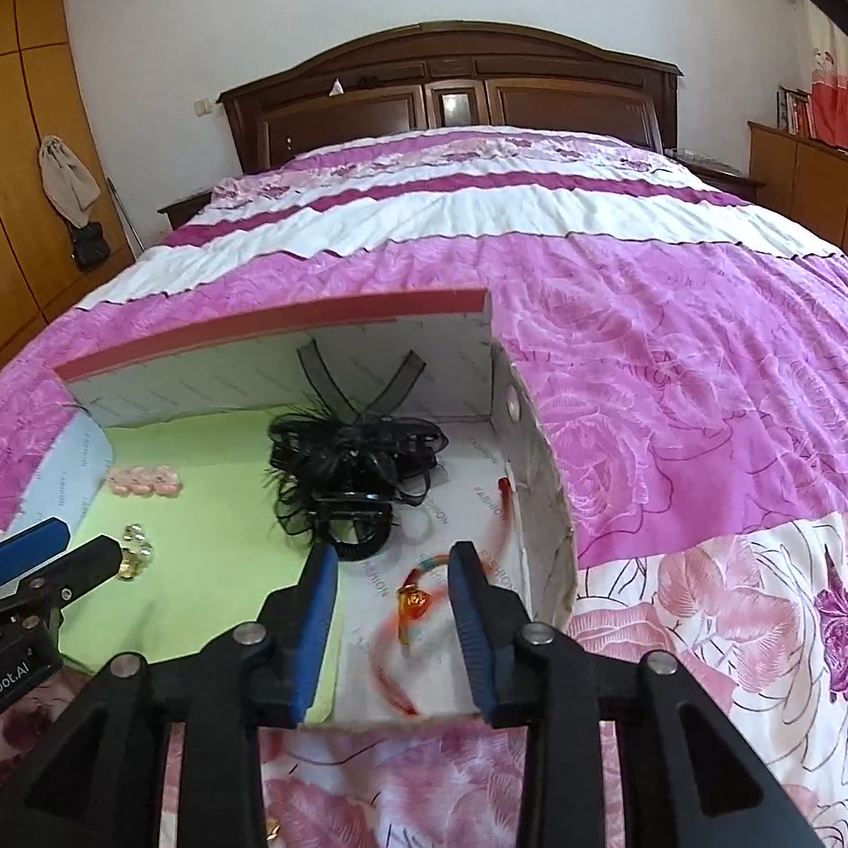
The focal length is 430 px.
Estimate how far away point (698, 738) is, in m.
0.045
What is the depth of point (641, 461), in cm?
18.8
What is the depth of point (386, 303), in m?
0.176
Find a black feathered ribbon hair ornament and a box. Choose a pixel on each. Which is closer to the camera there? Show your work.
Black feathered ribbon hair ornament: at (340, 464), depth ≈ 17.9 cm
Box: at (240, 361), depth ≈ 21.0 cm
Comparison: 17.9 < 21.0
Closer to the camera: black feathered ribbon hair ornament
